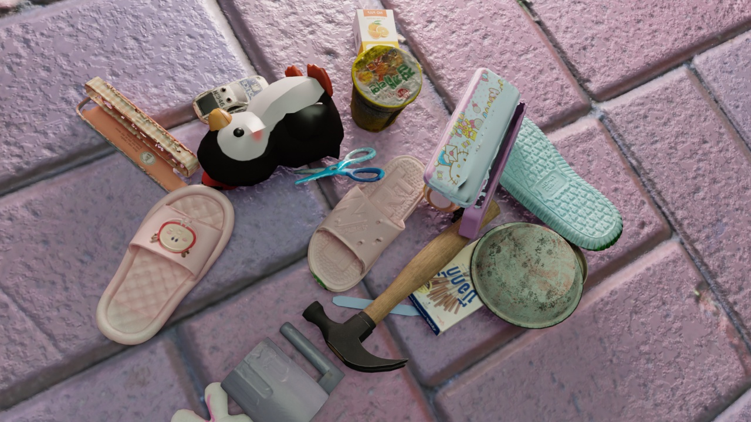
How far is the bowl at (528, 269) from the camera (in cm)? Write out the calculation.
Edge pixels: (470, 276), (584, 276)
True size ≈ 15.5 cm
Size in pixels = 584 - 470 = 114 px
Focal length ≈ 540 px
Depth = focal length · true size / size in pixels = 540 · 15.5 / 114 = 73.4 cm
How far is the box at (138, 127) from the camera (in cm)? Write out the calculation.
Edge pixels: (84, 85), (192, 174)
True size ≈ 18.5 cm
Size in pixels = √((192 - 84)² + (174 - 85)²) = 140 px
Depth = focal length · true size / size in pixels = 540 · 18.5 / 140 = 71.4 cm
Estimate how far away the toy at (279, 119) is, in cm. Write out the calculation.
Edge pixels: (197, 154), (337, 108)
True size ≈ 19.5 cm
Size in pixels = √((337 - 197)² + (154 - 108)²) = 147 px
Depth = focal length · true size / size in pixels = 540 · 19.5 / 147 = 71.6 cm
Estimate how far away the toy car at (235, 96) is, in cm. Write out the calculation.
Edge pixels: (194, 111), (268, 84)
True size ≈ 11.2 cm
Size in pixels = √((268 - 194)² + (111 - 84)²) = 79 px
Depth = focal length · true size / size in pixels = 540 · 11.2 / 79 = 76.6 cm
